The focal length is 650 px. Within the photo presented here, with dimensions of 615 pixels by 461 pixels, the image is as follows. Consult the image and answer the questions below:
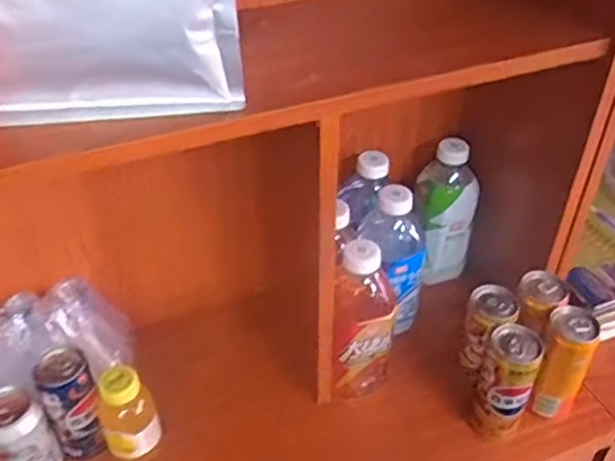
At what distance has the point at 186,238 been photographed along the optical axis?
2.815ft

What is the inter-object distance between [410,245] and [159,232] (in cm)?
32.0

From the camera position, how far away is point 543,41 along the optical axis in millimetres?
685

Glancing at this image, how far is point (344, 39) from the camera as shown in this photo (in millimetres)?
787

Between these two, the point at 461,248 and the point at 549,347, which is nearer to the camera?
the point at 549,347

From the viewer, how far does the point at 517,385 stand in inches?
27.46

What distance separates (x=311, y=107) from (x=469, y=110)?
1.219 feet

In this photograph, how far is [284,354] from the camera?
98.7cm

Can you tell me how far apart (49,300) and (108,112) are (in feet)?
1.082

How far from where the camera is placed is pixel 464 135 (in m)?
0.877

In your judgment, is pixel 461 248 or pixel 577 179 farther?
pixel 461 248

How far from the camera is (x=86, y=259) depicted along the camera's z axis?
2.619 feet

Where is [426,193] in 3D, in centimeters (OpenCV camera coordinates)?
(15.8, -4.9, 86.4)

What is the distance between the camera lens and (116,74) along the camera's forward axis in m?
0.507

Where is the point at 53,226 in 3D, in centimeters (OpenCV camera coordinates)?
(-29.4, -0.5, 75.2)

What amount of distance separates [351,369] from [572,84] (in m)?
0.388

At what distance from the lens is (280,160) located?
0.816 meters

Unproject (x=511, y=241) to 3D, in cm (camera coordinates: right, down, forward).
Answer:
(30.1, 1.7, 96.1)

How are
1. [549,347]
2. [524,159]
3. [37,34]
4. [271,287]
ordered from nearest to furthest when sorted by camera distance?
[37,34] < [549,347] < [524,159] < [271,287]

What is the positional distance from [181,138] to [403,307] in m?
0.423

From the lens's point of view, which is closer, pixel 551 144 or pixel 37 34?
pixel 37 34

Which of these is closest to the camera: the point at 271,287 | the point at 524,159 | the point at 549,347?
the point at 549,347

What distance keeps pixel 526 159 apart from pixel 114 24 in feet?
1.805
